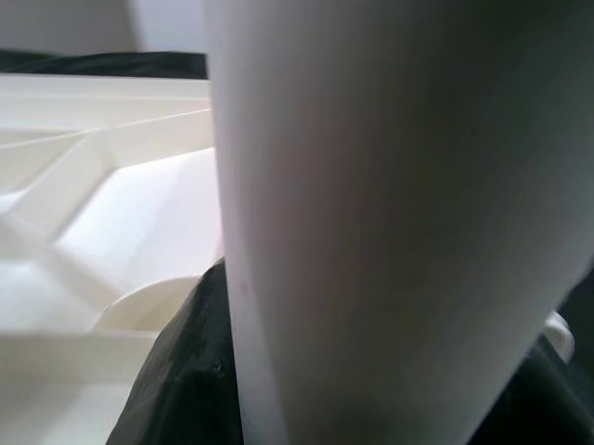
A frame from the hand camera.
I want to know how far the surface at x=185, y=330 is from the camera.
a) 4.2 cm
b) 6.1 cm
b)
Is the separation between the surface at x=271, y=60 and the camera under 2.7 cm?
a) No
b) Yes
a)
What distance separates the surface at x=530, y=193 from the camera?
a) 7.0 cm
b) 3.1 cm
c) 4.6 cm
c)
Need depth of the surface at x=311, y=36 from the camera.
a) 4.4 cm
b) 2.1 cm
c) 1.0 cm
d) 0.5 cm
a)
